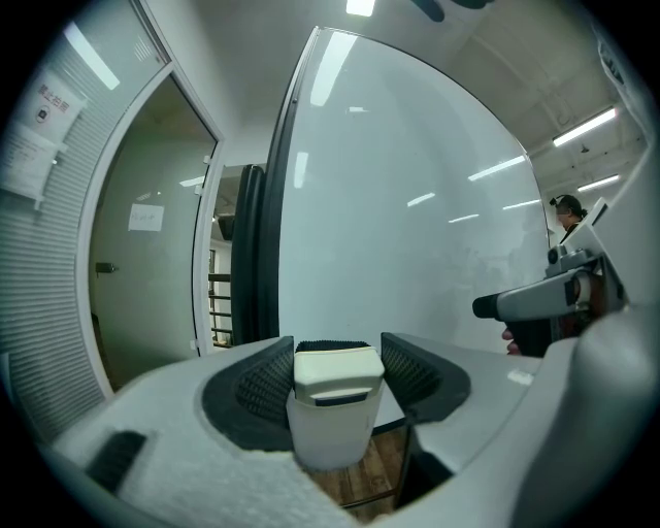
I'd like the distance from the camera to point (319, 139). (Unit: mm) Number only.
144

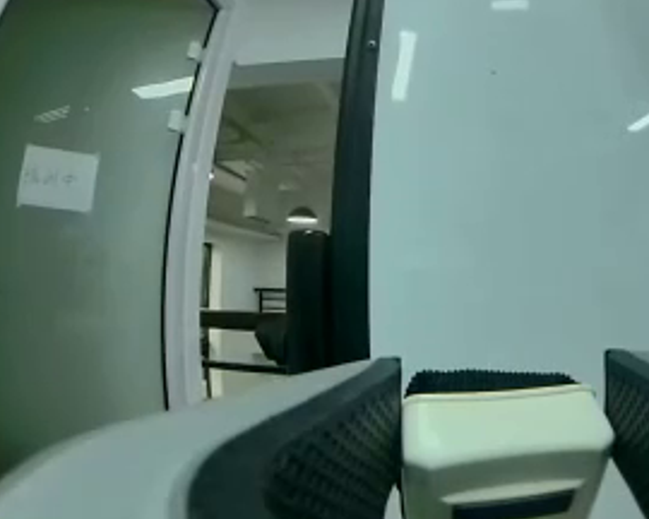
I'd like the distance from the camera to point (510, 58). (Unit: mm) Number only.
179

